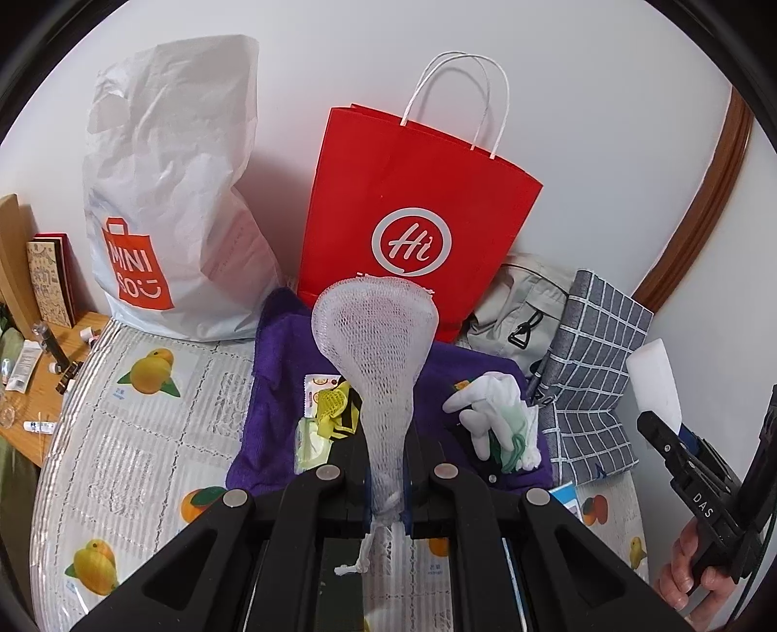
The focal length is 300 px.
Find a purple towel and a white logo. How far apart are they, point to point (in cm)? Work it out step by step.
Purple towel: pixel (287, 352), depth ~ 31.9 cm
White logo: pixel (416, 242), depth ~ 30.4 cm
Difference in the image plane ~ 18.4 cm
Depth difference = 31.9 - 30.4 = 1.5 cm
Straight-line distance = sqrt(difference in the image plane**2 + depth difference**2) = sqrt(18.4**2 + 1.5**2) = 18.5 cm
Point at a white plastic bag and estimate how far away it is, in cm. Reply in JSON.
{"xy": [184, 264], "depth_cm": 20.5}
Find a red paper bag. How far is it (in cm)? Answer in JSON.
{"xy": [406, 201], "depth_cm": 27.0}
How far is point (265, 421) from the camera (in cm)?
25.4
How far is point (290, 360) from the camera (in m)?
0.318
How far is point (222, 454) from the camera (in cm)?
24.7
